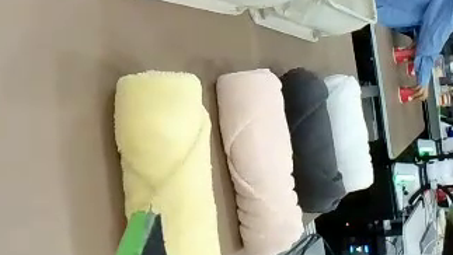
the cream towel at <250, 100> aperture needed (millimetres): 74
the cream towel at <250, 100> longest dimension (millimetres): 207
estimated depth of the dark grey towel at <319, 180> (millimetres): 711
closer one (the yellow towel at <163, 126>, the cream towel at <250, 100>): yellow towel
